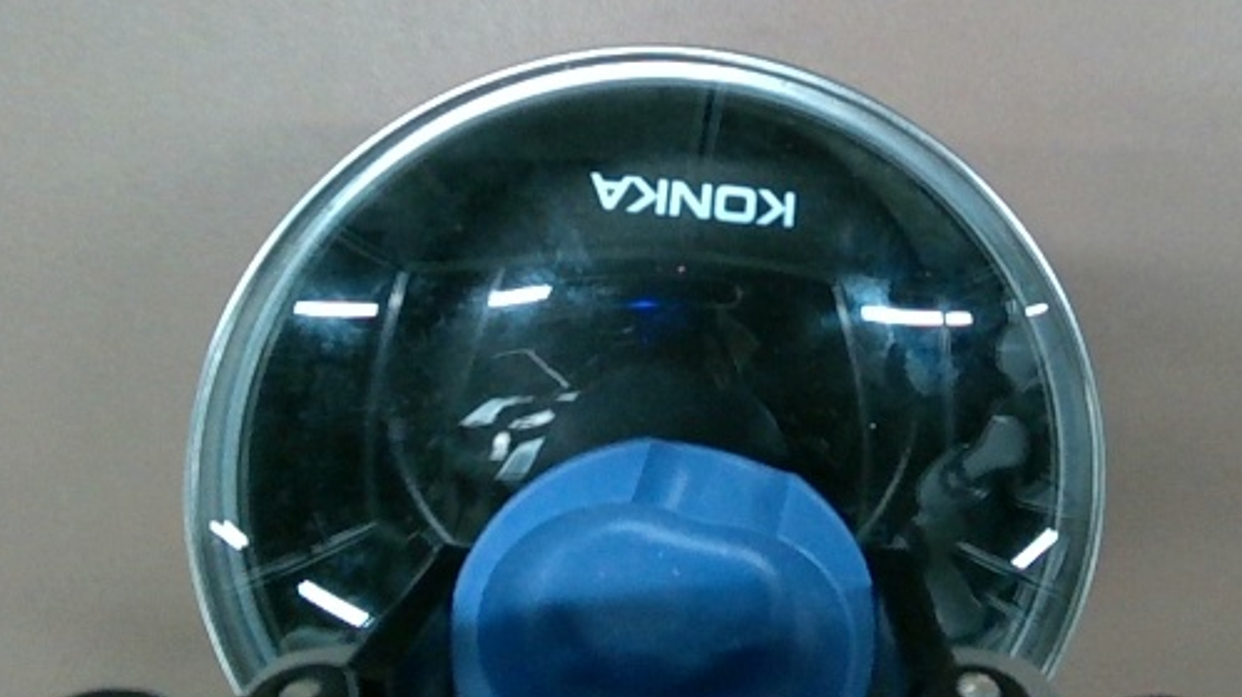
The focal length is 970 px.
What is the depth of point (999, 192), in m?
0.273
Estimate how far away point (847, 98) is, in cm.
17.6
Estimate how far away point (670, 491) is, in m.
0.136
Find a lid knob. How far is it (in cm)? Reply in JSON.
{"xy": [668, 613], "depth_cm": 13.5}
